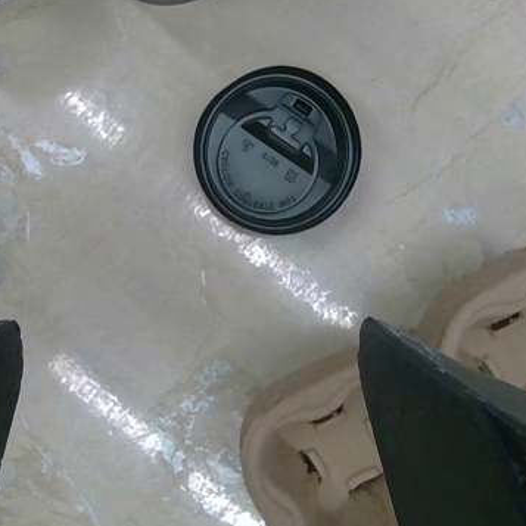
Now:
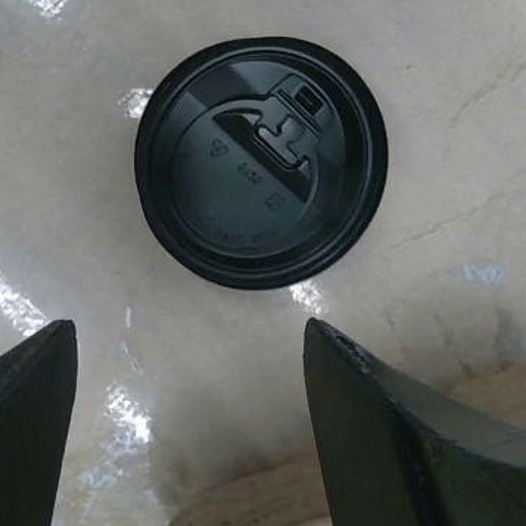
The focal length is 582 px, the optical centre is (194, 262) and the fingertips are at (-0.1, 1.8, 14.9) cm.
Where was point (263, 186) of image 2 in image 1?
[280, 166]
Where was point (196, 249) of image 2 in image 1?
[243, 217]
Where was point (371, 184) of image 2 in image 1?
[353, 154]
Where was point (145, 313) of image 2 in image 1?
[214, 272]
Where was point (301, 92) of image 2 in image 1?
[296, 102]
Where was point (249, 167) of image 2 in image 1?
[269, 154]
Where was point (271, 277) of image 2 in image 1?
[296, 226]
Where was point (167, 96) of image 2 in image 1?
[208, 117]
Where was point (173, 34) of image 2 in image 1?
[209, 85]
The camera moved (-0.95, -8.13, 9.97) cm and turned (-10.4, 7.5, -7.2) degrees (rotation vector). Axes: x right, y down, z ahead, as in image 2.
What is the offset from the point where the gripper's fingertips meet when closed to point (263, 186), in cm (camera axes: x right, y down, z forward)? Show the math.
Match in image 1: (280, 166)
Lens distortion: small
With the camera's turn undone = (280, 166) rotated by (10.4, -7.5, 7.2) degrees = (224, 62)
Parallax in y = 62 - 186 = -124 px
Pixels from centre = 62 - 262 = -200 px
Depth = (focal length · move down - pixels from centre · move ahead) / parallax = (582 · (-8.13) - (-200) · 9.97) / (-124) = (-4731.66 - (-1994)) / (-124) = -2737.66 / (-124) = 22.1 cm
Right of the camera = (x - centre x) · depth / focal length = (263 - 194) · 22.1 / 582 = 2.6 cm
Down from the camera = (y - centre y) · depth / focal length = (186 - 262) · 22.1 / 582 = -2.9 cm
Offset = (right, down, depth) - fingertips = (2.6, -2.9, 22.1) - (-0.1, 1.8, 14.9) = (2.7, -4.7, 7.2) cm
Between the fingers? no
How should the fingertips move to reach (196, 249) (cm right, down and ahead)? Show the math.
Match in image 1: (243, 217)
Lens distortion: small
With the camera's turn undone = (243, 217) rotated by (10.4, -7.5, 7.2) degrees = (179, 110)
Parallax in y = 110 - 249 = -139 px
Pixels from centre = 110 - 262 = -152 px
Depth = (focal length · move down - pixels from centre · move ahead) / parallax = (582 · (-8.13) - (-152) · 9.97) / (-139) = (-4731.66 - (-1515.44)) / (-139) = -3216.22 / (-139) = 23.1 cm
Right of the camera = (x - centre x) · depth / focal length = (196 - 194) · 23.1 / 582 = 0.1 cm
Down from the camera = (y - centre y) · depth / focal length = (249 - 262) · 23.1 / 582 = -0.5 cm
Offset = (right, down, depth) - fingertips = (0.1, -0.5, 23.1) - (-0.1, 1.8, 14.9) = (0.2, -2.3, 8.2) cm
Between the fingers? no
